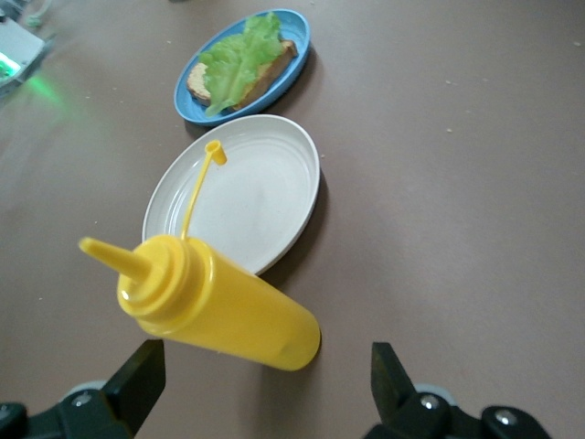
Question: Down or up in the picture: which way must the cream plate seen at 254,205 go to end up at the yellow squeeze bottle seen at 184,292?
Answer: Down

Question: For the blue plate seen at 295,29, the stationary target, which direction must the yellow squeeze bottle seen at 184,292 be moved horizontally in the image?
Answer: Right

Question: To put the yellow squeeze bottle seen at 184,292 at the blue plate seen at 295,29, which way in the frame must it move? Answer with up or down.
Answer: Up

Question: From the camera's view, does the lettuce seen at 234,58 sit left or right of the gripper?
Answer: Left

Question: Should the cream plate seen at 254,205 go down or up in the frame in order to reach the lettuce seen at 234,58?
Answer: Up

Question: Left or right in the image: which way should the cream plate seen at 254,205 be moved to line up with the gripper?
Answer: Right

